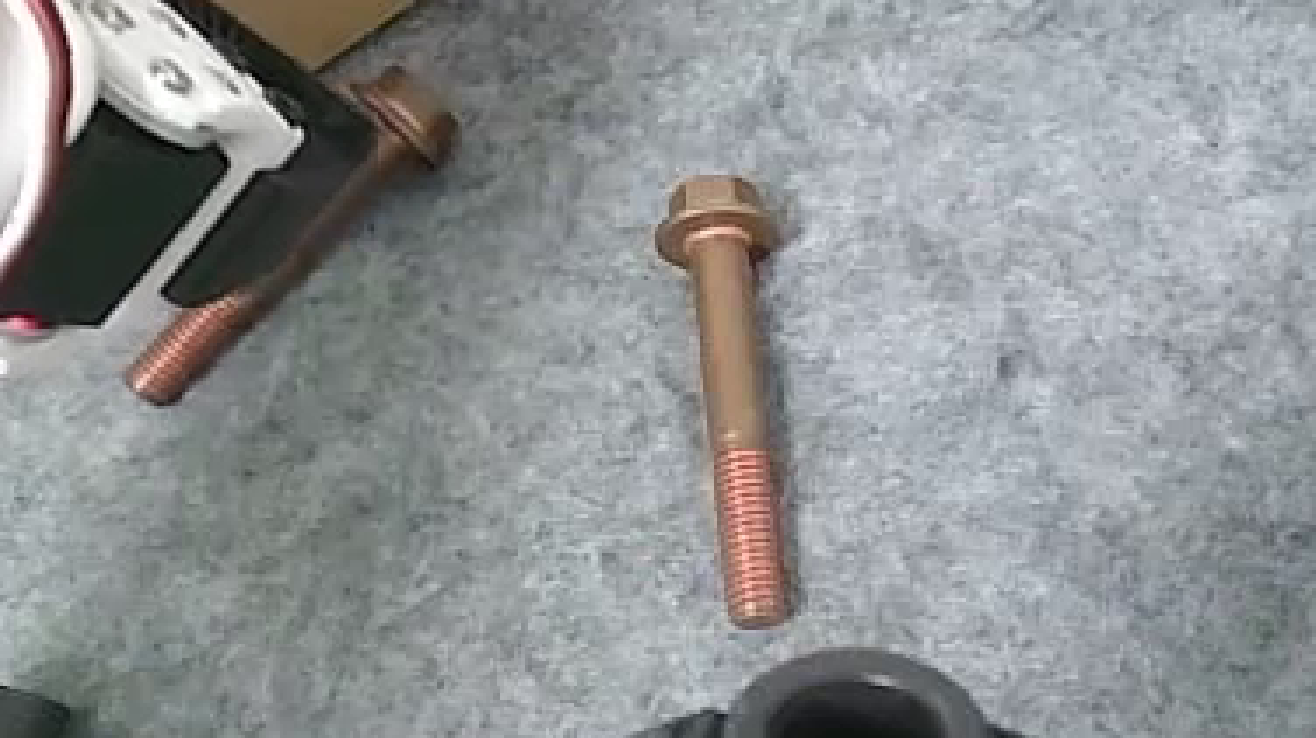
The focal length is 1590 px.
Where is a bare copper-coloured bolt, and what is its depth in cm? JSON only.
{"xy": [719, 225], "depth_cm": 25.5}
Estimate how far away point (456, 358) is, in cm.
27.1
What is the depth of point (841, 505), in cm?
24.5
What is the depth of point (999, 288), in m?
0.25
